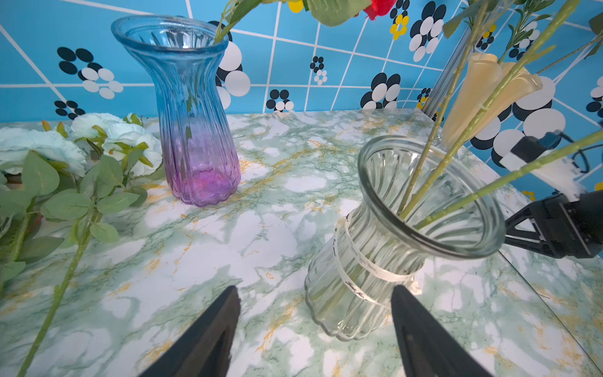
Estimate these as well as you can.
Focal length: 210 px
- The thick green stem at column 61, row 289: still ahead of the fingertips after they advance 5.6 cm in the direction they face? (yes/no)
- Yes
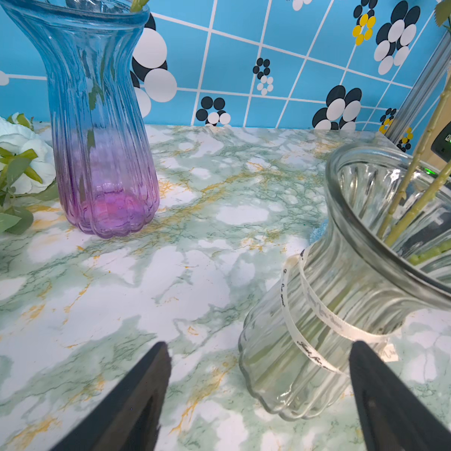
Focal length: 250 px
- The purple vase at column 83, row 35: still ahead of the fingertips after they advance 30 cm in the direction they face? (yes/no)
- No
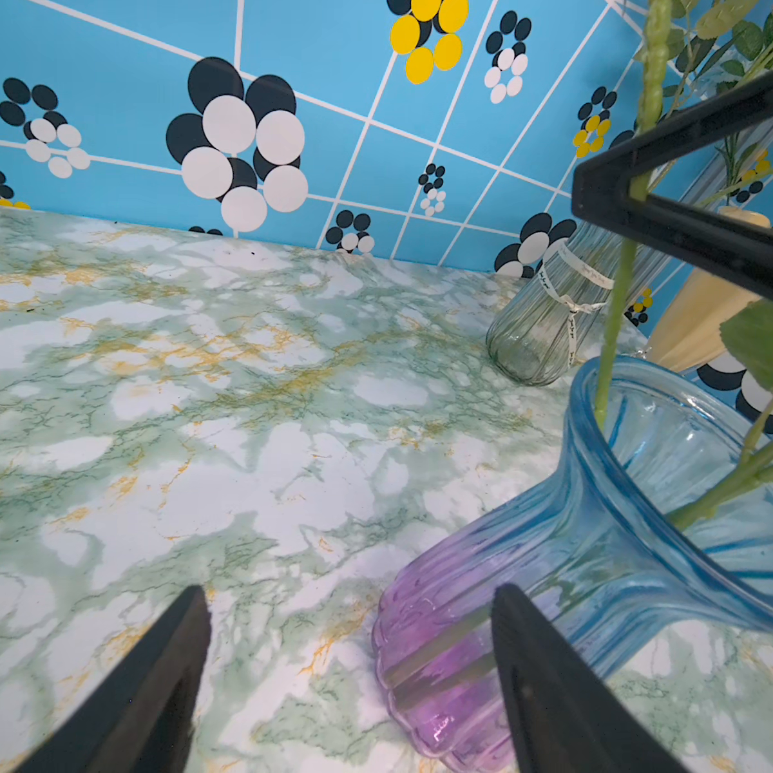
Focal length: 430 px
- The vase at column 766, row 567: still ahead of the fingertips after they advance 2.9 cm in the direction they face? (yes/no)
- Yes
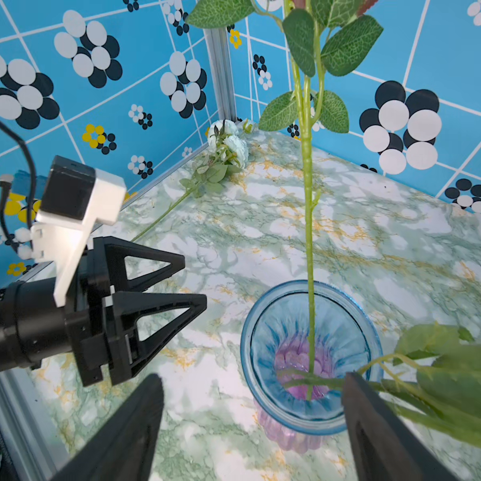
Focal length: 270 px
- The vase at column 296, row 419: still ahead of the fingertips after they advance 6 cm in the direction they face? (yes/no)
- No
